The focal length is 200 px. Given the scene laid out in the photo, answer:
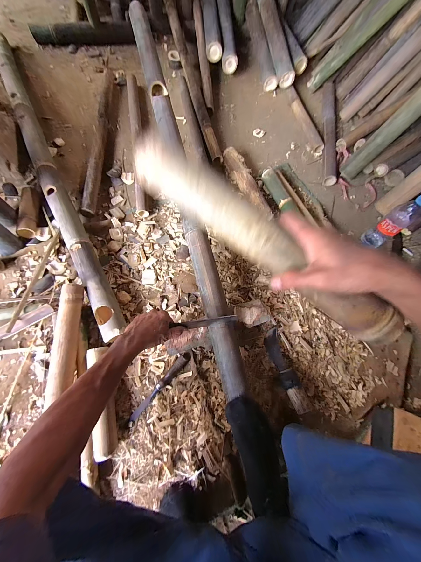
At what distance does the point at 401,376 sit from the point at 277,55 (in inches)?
56.65

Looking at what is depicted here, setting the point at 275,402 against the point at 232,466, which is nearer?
the point at 232,466

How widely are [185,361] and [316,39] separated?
1.769m

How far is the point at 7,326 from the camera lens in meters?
0.568

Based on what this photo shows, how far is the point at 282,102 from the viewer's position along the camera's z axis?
3.297 feet

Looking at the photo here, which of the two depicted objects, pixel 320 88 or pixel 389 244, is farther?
pixel 320 88

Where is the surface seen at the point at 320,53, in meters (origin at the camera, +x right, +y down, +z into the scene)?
(0.596, -1.229, 1.091)

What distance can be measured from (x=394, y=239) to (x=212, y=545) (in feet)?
3.379

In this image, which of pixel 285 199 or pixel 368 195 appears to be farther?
pixel 368 195

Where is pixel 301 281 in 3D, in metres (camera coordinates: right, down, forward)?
(0.113, 0.001, 0.250)

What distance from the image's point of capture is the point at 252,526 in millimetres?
347

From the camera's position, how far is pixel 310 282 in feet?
0.800

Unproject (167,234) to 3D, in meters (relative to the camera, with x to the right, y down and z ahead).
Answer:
(-0.159, -0.173, 0.748)

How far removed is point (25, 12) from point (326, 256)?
2102 mm

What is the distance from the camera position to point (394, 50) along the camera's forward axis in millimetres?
836

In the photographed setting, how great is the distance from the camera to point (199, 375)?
0.583 metres

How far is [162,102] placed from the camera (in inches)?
26.31

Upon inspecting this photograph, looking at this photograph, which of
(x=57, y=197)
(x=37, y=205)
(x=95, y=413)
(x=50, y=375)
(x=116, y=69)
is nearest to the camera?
(x=95, y=413)

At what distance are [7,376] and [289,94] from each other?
5.217ft

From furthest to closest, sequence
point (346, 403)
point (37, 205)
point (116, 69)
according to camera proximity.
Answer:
point (116, 69), point (37, 205), point (346, 403)

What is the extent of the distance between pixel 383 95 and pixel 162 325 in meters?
1.349

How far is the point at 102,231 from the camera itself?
28.93 inches

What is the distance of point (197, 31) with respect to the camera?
103.0 centimetres
